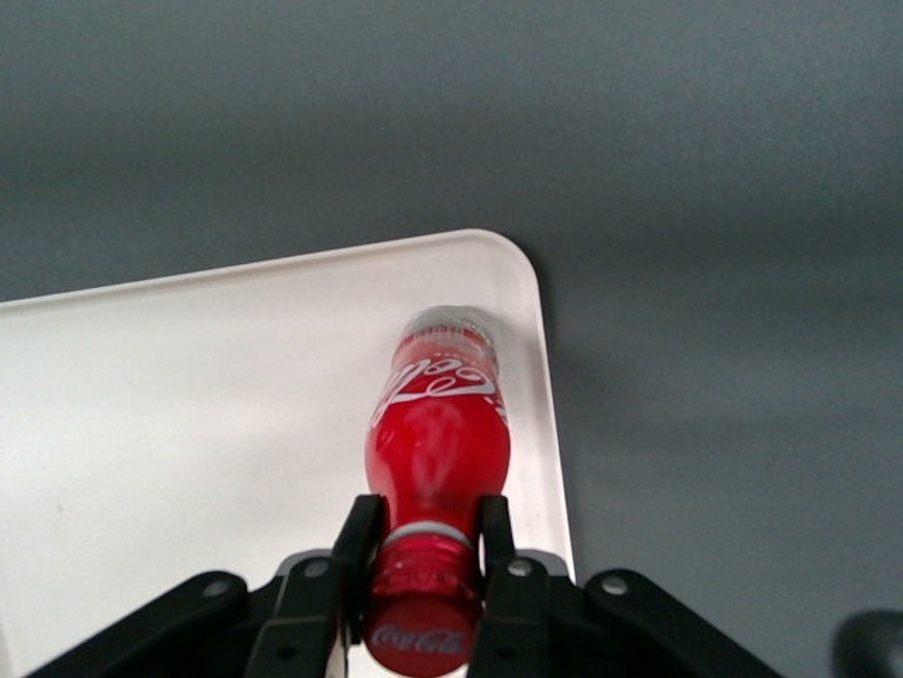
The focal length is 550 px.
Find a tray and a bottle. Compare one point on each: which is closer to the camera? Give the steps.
Tray: pixel (186, 413), depth ≈ 31.3 cm
Bottle: pixel (438, 438), depth ≈ 15.6 cm
Depths: 15.6 < 31.3
Closer: bottle
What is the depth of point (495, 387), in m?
0.19
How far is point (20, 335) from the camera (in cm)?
31.4
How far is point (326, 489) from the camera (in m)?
0.31
